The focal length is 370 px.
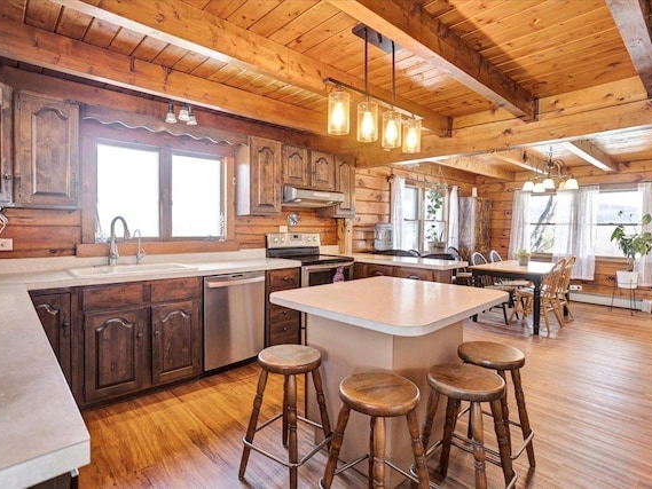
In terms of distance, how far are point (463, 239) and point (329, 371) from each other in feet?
19.7

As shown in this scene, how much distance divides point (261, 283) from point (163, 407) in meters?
1.25

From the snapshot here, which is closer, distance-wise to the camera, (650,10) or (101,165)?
(650,10)

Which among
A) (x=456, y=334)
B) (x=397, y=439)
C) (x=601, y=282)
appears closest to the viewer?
(x=397, y=439)

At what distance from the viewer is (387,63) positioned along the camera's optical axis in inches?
102

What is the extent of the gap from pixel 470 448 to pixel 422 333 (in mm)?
1033

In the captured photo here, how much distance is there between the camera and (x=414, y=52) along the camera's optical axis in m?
2.04

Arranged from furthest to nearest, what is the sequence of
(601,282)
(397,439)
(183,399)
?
(601,282), (183,399), (397,439)

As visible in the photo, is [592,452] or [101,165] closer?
[592,452]

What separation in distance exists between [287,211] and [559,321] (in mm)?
3739

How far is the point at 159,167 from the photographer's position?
3.38 m

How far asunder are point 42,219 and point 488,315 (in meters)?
5.47

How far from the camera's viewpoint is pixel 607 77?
279cm

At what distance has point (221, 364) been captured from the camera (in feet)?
10.3

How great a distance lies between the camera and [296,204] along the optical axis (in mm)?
4202

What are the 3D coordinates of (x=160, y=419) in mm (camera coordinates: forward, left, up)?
(2413, 1085, -1152)

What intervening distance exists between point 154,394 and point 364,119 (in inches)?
98.2

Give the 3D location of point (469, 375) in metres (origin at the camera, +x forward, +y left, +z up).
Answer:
(1.67, -0.64, -0.59)

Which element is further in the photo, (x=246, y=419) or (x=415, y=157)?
(x=415, y=157)

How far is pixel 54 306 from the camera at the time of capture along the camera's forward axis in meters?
2.32

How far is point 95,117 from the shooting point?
282 centimetres

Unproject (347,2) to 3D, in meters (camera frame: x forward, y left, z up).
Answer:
(1.59, -0.09, 1.04)

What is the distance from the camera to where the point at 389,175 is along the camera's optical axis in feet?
18.9
